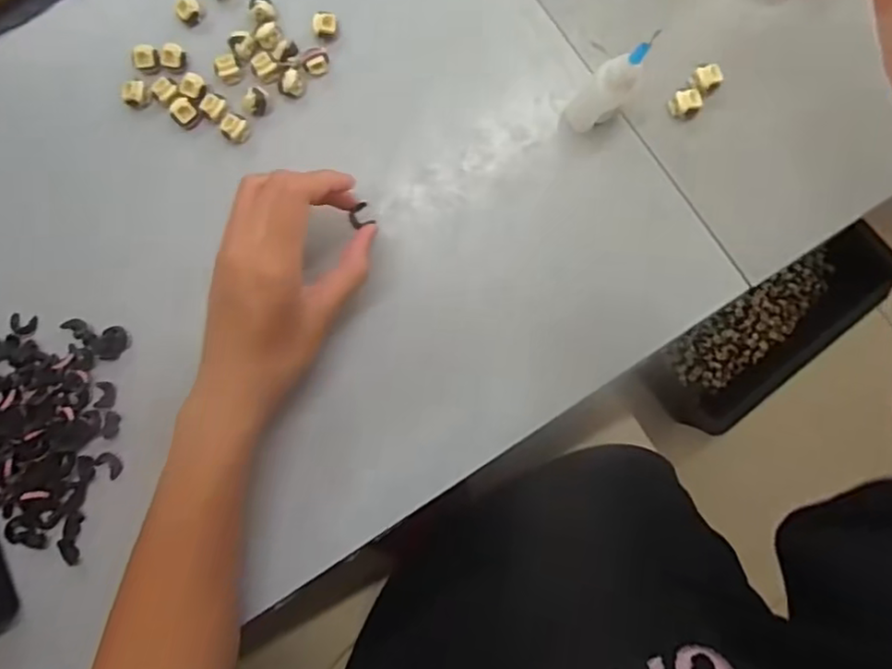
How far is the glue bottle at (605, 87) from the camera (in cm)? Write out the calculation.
Edge pixels: (659, 31), (571, 129)
True size: about 7.2 cm
Size in pixels = sqrt((659 - 571)^2 + (129 - 31)^2) = 132 px
Focal length: about 630 px
Distance = focal length * true size / size in pixels = 630 * 7.2 / 132 = 34.4 cm
